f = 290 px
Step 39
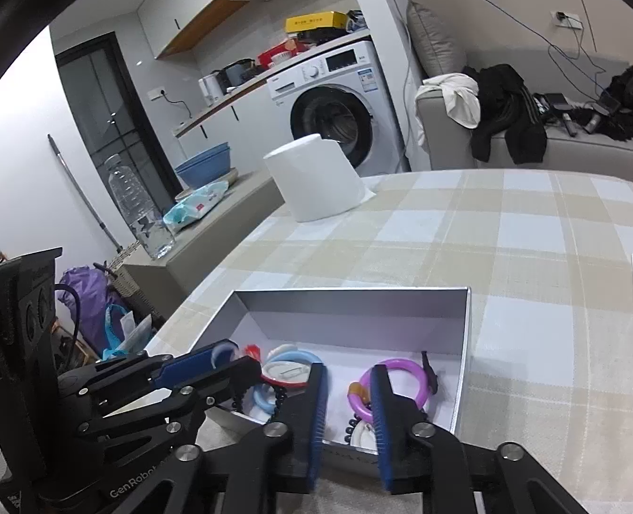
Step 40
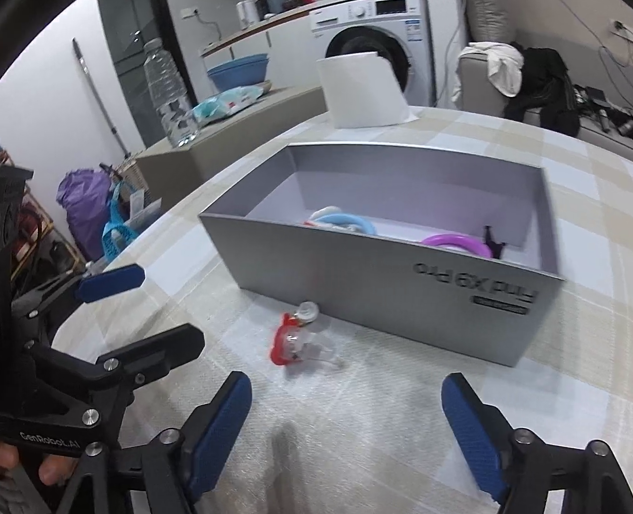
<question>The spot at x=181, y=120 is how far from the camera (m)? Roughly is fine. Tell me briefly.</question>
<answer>Looks like 0.43 meters.</answer>
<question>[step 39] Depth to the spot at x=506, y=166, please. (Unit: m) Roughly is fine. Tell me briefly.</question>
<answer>It's about 0.85 meters away.</answer>
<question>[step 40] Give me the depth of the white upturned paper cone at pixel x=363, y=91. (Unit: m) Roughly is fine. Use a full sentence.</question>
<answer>The camera is 0.38 meters from the white upturned paper cone at pixel x=363, y=91.</answer>
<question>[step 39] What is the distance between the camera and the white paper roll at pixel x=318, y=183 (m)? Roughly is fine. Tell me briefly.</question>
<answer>Around 0.43 meters.</answer>
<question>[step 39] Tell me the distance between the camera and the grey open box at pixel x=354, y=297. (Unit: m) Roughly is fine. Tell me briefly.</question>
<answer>Approximately 0.18 meters.</answer>
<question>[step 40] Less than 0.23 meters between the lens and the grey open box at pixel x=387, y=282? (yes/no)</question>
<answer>yes</answer>
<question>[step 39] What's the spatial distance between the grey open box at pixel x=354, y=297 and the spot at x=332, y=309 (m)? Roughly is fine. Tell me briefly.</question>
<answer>I'd say 0.02 meters.</answer>
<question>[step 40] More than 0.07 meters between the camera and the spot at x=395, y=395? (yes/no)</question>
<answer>yes</answer>
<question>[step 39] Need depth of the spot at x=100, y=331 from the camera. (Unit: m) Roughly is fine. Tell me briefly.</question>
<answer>Roughly 0.97 meters from the viewpoint.</answer>
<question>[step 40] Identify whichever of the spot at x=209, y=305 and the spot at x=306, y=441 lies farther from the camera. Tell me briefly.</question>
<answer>That's the spot at x=209, y=305.</answer>
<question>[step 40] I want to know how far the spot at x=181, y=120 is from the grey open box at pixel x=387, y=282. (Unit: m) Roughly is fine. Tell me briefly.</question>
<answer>They're about 0.49 meters apart.</answer>
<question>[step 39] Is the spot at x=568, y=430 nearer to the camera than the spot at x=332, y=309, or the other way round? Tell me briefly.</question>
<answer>The spot at x=568, y=430 is closest.</answer>
